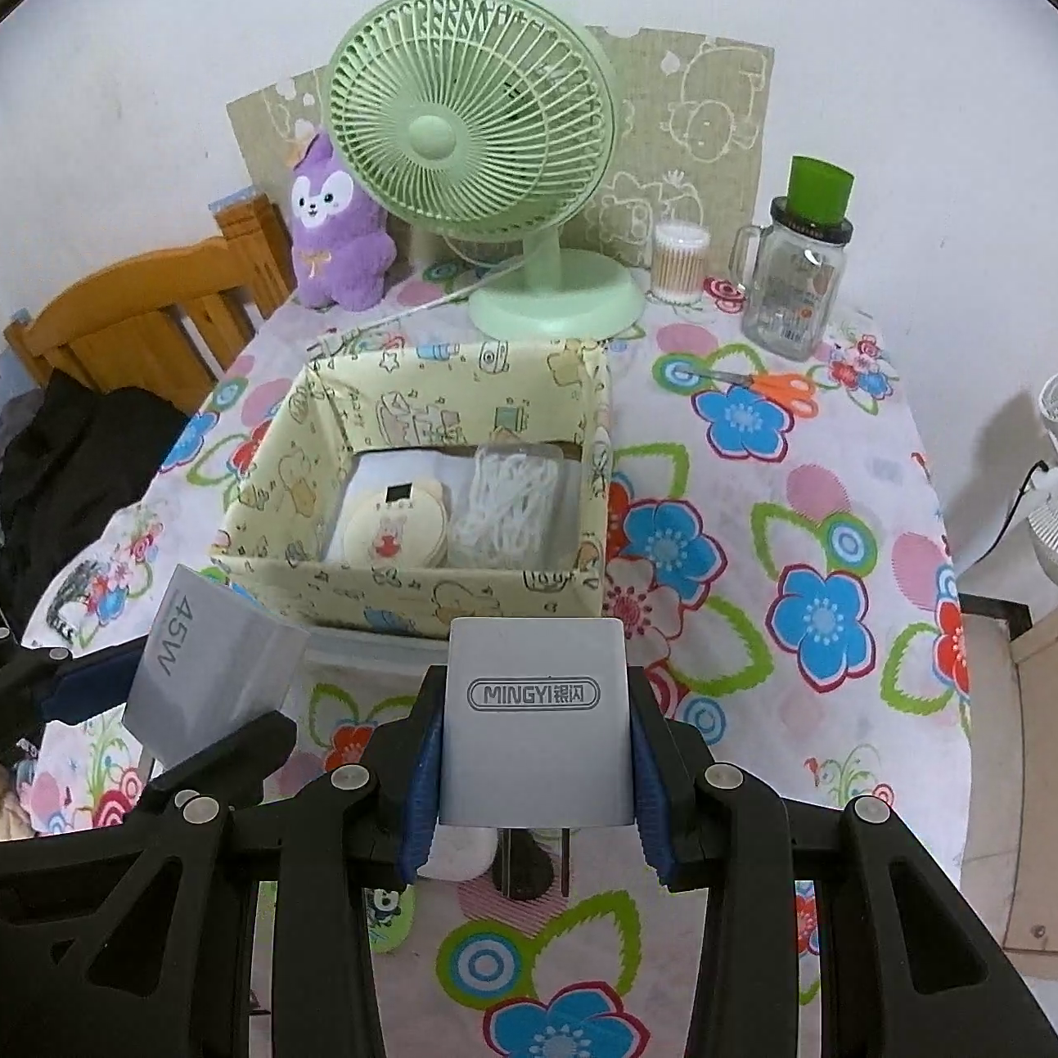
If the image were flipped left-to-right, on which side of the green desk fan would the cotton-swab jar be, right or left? left
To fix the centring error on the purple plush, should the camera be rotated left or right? left
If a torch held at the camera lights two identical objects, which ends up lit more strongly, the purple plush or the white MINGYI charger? the white MINGYI charger
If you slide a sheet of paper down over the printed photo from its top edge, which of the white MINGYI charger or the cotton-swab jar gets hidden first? the cotton-swab jar
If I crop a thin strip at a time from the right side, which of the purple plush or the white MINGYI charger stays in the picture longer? the purple plush
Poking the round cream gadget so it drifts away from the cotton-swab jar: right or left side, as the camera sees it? right
